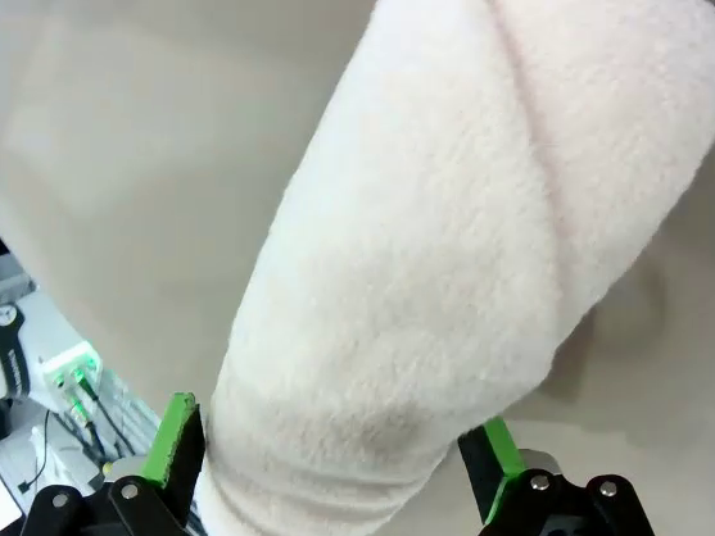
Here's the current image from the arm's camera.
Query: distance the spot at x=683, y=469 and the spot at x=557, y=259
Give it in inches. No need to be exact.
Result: 4 inches.
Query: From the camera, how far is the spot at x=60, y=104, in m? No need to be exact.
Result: 0.25 metres.
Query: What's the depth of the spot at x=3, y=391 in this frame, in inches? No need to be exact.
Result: 18 inches.
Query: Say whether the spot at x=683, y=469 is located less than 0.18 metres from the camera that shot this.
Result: Yes.
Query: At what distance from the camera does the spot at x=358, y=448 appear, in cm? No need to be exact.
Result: 10 centimetres.
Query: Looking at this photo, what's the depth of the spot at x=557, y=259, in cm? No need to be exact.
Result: 7 centimetres.
